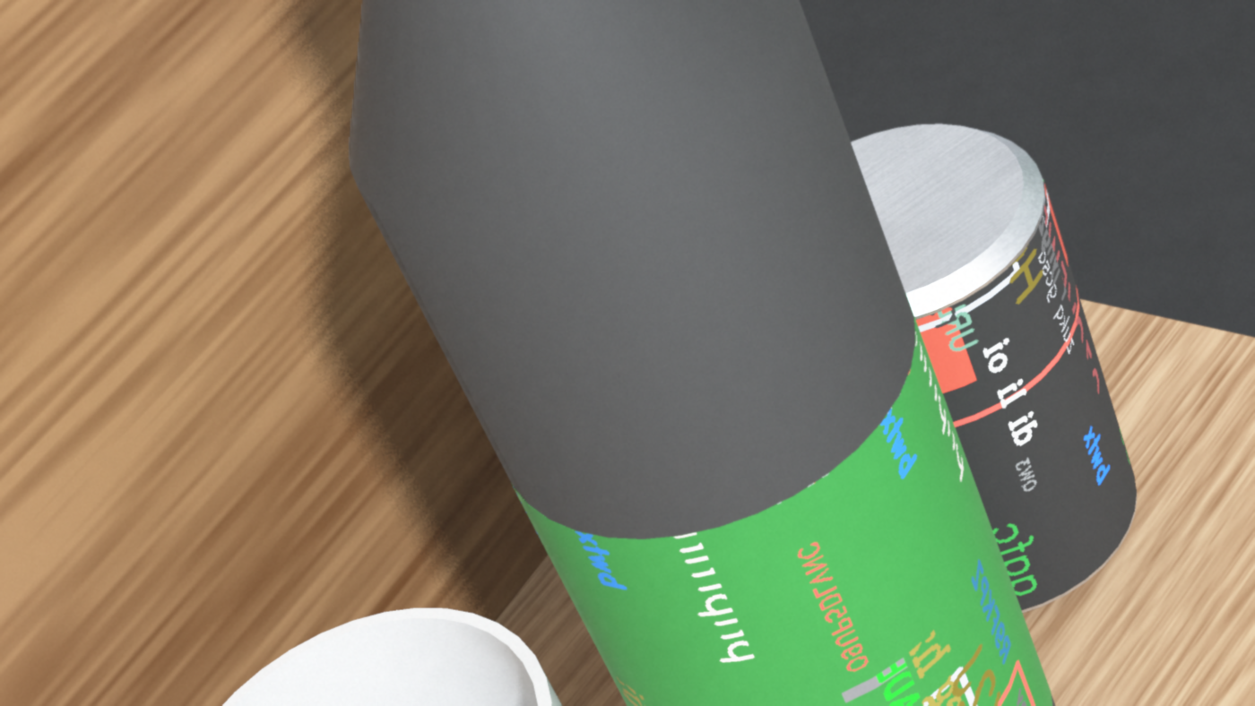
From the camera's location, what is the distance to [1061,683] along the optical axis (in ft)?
2.05

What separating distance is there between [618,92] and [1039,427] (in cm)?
21.8

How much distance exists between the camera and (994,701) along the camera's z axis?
0.53 meters

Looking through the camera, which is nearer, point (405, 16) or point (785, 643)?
point (405, 16)

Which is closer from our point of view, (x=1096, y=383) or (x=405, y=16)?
(x=405, y=16)

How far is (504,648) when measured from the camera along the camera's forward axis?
1.853ft

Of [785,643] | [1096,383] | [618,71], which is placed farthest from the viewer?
[1096,383]

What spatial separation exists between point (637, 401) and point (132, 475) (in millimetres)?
189

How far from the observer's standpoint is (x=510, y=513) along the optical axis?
0.71 m

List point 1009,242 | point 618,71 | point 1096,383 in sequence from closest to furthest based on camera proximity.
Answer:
point 618,71
point 1009,242
point 1096,383

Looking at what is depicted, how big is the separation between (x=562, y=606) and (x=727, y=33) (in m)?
0.30

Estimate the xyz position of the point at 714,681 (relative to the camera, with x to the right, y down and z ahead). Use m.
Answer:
(0.017, 0.066, 0.505)

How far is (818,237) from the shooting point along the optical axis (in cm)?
45.7

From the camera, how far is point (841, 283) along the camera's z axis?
465 millimetres

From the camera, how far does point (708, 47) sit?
1.420 feet

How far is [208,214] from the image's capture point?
23.92 inches

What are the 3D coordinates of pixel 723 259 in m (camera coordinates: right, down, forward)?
(0.017, -0.016, 0.443)

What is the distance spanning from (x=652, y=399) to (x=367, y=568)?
231 millimetres

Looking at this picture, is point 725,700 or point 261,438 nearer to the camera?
point 725,700

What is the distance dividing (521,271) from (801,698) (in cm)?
11.9

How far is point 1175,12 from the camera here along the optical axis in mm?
2419

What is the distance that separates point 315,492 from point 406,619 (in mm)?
81

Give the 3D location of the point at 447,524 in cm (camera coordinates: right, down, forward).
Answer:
(-4.9, 4.7, 69.2)
